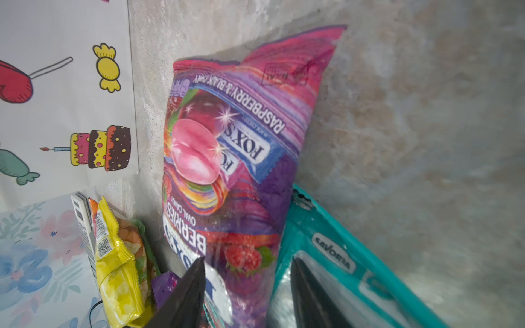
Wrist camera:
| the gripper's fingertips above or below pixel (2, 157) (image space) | Below |
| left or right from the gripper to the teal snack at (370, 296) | Right |
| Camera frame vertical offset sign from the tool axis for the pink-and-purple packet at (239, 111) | Up |
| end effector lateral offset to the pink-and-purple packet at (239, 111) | Left: 0.6 centimetres |
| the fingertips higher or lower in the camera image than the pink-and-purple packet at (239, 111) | Lower |
